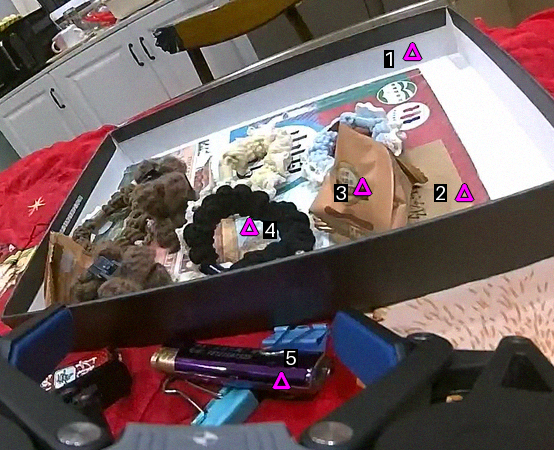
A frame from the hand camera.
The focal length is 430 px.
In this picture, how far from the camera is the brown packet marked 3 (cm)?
18.5
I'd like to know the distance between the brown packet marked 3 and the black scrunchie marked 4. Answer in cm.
7.8
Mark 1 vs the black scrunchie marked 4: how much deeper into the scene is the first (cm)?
7.1
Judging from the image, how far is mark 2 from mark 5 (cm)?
12.6
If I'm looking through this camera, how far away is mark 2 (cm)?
20.2
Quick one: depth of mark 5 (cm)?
16.5
